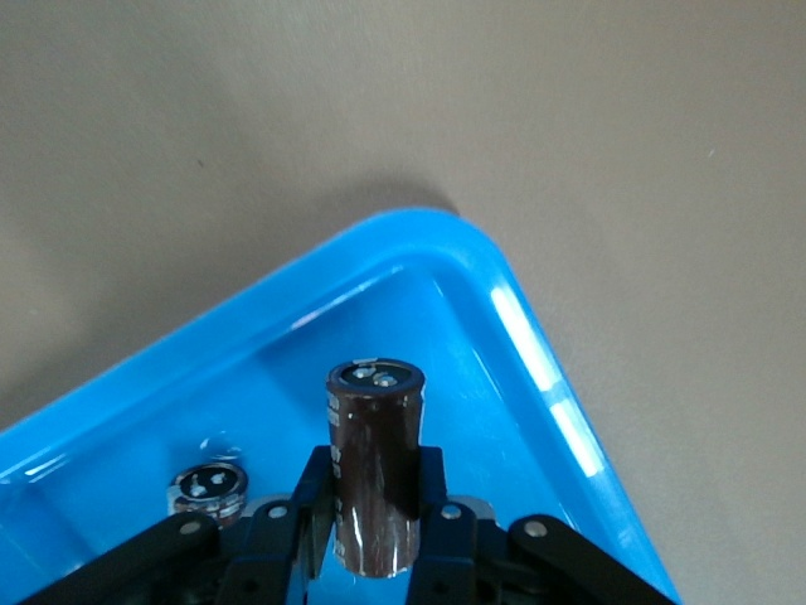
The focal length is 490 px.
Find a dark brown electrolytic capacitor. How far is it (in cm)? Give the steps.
Position in the image: (373, 393)
Endpoints: (375, 359), (375, 576)
Apparent span = 576 − 359 = 217 px
Real span ≈ 6.5 cm
Distance = focal length × real span / apparent span = 490 × 6.5 / 217 = 14.7 cm
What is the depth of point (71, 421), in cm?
16.4
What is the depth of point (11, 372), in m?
0.193
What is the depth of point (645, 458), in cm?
22.1
